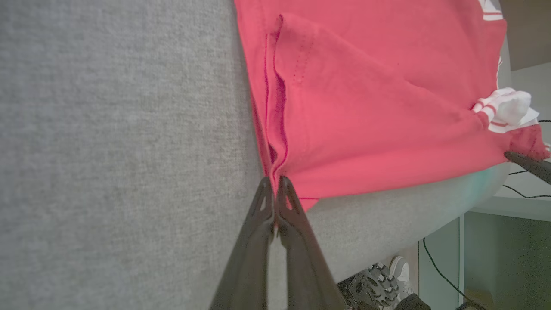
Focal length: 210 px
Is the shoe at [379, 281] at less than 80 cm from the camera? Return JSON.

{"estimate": true}

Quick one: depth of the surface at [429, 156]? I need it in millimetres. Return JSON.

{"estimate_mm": 191}

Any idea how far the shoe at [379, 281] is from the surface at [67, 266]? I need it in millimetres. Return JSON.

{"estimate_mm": 542}

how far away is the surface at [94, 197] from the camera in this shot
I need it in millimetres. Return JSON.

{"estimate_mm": 81}

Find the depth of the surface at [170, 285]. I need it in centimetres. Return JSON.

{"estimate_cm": 10.2}

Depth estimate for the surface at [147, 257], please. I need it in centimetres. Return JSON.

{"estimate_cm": 9.5}

